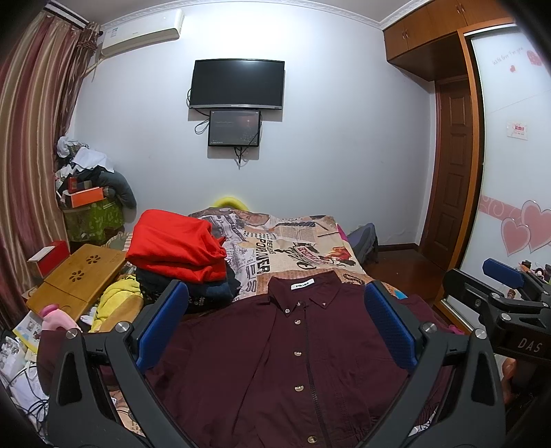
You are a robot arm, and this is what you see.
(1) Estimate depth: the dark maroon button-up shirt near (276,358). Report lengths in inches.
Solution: about 12.2 in
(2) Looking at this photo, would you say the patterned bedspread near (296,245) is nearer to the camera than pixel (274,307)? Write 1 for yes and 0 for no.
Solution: 0
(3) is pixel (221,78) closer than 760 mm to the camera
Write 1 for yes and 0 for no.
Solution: 0
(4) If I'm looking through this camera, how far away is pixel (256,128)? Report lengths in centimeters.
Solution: about 146.3 cm
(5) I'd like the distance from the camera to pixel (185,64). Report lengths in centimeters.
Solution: about 125.6 cm
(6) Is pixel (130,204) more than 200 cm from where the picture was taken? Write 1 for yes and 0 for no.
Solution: 0
